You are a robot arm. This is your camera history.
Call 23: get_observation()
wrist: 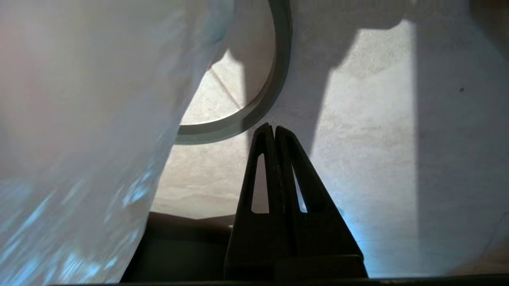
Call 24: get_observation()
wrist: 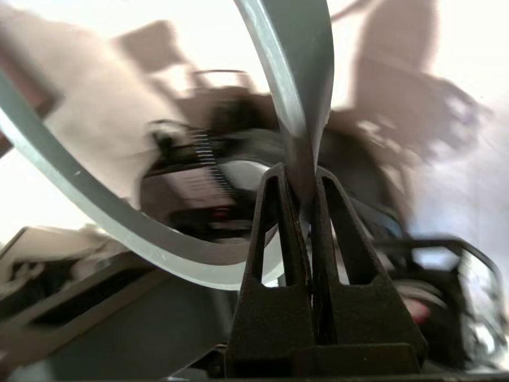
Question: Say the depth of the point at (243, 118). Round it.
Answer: 70 cm

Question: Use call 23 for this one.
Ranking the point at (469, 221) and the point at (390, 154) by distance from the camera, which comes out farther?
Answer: The point at (469, 221)

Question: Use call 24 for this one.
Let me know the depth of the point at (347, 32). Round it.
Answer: 60 cm

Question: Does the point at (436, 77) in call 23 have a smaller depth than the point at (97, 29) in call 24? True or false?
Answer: True

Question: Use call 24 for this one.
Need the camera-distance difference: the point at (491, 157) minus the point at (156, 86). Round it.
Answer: -13 cm

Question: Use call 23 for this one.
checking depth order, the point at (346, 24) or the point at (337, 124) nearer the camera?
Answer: The point at (346, 24)

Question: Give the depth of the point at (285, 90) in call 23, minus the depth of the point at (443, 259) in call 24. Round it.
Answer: -9 cm

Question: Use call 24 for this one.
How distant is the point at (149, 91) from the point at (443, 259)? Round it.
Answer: 71 cm

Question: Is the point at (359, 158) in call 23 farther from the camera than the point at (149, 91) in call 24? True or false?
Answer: False

